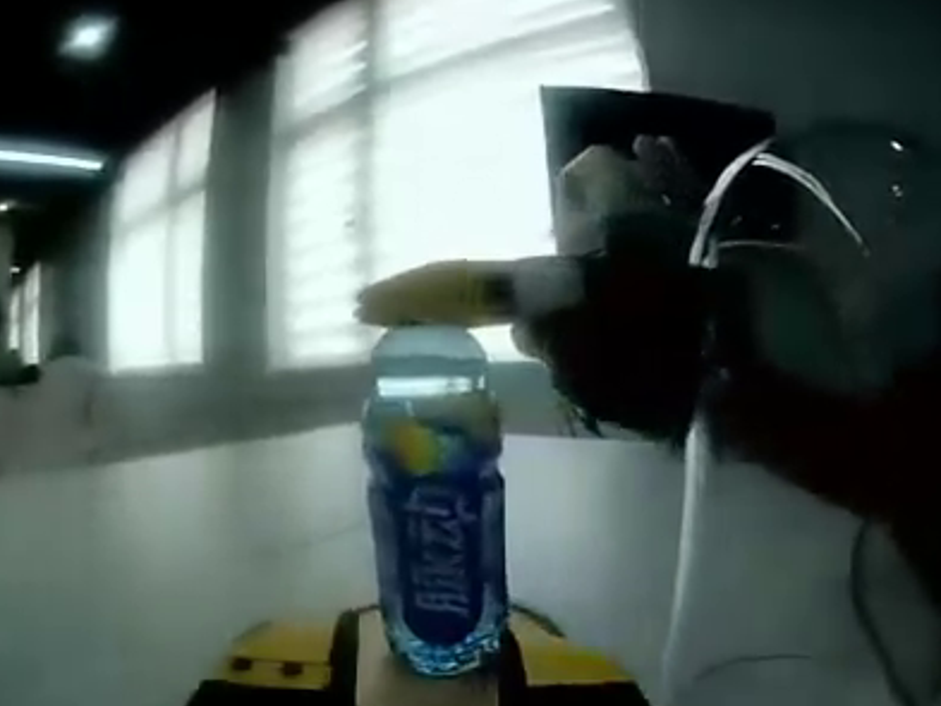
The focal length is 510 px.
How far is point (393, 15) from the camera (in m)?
1.808
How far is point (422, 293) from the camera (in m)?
0.225
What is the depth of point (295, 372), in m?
2.183
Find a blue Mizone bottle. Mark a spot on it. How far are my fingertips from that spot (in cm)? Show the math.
Where the fingertips would meet: at (431, 594), depth ~ 12.4 cm
Blue Mizone bottle: at (432, 410), depth ~ 23.0 cm
Forward = object depth - fingertip depth = 23.0 - 12.4 = 10.6 cm
Right of the fingertips ~ -0.1 cm
Down from the fingertips ~ -4.5 cm
Total distance = sqrt(forward**2 + right**2 + down**2) = sqrt(10.6**2 + (-0.1)**2 + (-4.5)**2) = 11.5 cm
